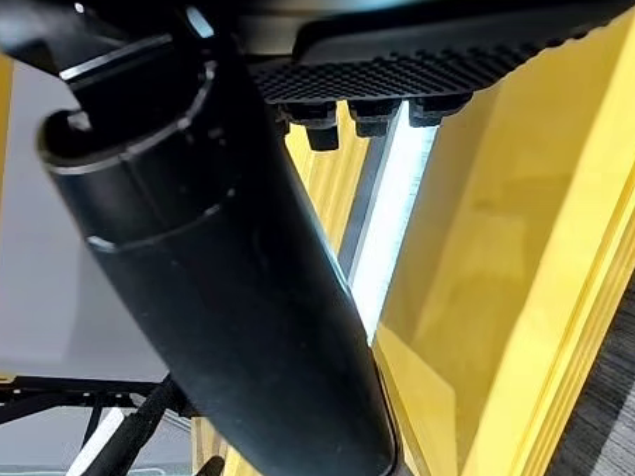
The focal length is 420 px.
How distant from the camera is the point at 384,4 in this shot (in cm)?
5.4

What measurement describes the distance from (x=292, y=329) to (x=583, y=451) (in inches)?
32.17

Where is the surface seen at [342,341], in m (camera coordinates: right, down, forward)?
(0.004, 0.018, 0.073)

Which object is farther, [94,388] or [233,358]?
[94,388]

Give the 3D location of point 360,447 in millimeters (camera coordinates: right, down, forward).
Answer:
(8, 40, 80)

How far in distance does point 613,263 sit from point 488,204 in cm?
21.5

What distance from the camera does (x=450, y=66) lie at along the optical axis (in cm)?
6.8

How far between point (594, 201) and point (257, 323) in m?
0.525

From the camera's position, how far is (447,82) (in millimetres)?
74

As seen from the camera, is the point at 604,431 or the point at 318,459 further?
the point at 604,431

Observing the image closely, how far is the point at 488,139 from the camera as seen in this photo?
2.216ft

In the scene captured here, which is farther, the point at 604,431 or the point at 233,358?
the point at 604,431

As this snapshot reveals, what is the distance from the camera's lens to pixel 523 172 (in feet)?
1.922

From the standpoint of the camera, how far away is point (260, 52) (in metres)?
0.064

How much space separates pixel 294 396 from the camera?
71 millimetres

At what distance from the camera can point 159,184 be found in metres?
0.054

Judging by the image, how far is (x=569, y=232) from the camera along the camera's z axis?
49.4 cm

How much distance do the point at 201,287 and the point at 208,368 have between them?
15 mm

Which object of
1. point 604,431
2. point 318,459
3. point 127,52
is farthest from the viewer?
point 604,431

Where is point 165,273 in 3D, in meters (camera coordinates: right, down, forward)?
(-0.021, 0.005, 0.060)

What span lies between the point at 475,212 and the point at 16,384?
2.615 feet

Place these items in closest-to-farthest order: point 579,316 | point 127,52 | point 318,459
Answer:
1. point 127,52
2. point 318,459
3. point 579,316
